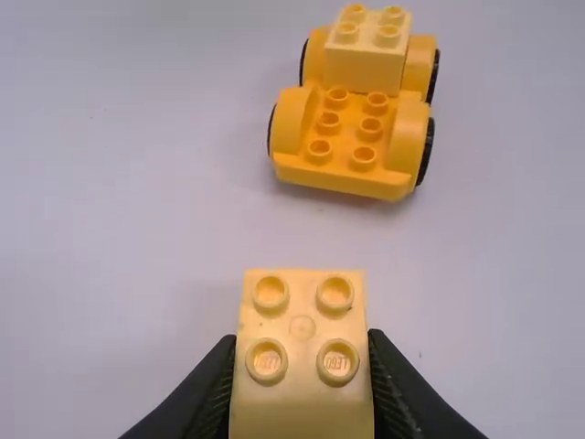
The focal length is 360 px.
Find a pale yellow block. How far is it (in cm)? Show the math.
Location: (302, 372)
Edge pixels: (236, 354), (367, 354)
Apparent size = 367 - 236 = 131 px
Real size: about 3.1 cm
Depth = focal length * real size / apparent size = 360 * 3.1 / 131 = 8.5 cm
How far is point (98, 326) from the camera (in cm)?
12.0
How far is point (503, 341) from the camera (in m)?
0.11
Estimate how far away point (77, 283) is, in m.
0.13
